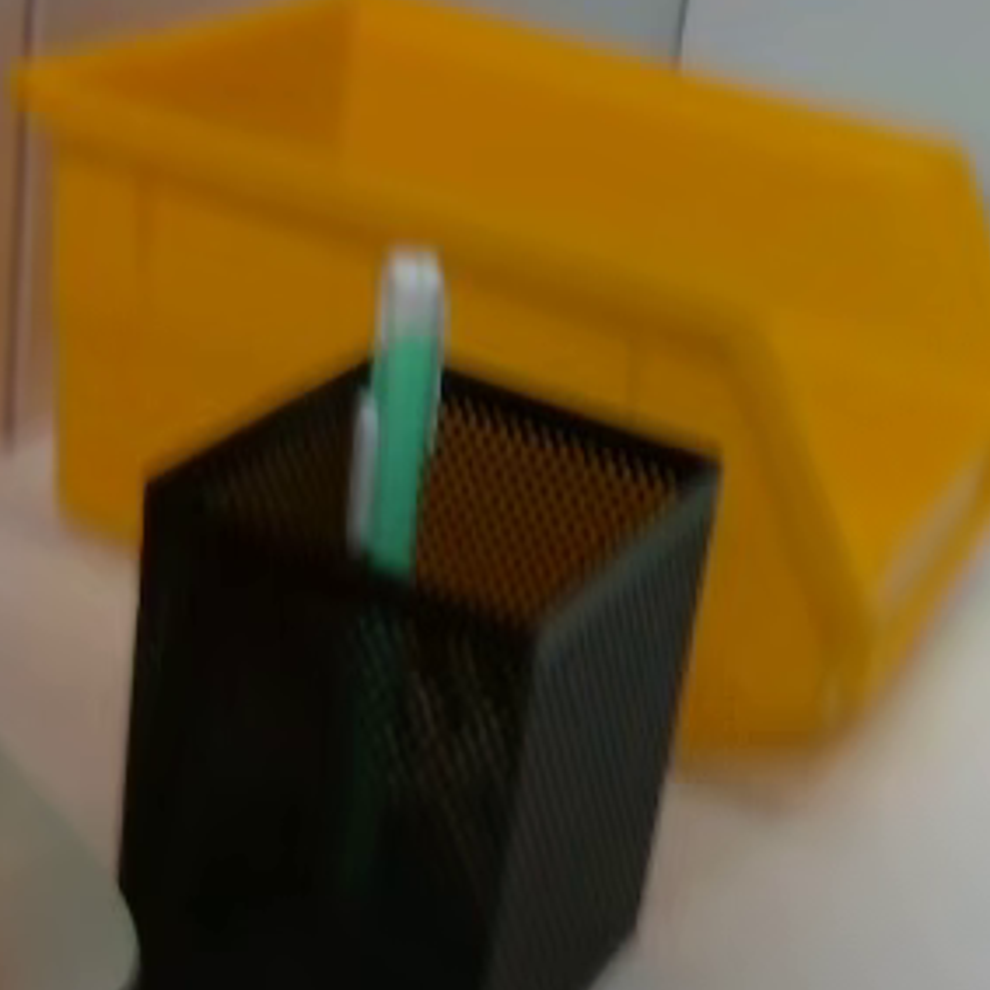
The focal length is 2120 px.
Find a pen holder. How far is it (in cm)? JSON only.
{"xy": [393, 785], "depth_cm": 33.5}
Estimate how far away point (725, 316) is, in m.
0.423
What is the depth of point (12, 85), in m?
0.471
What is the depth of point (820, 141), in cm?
54.7
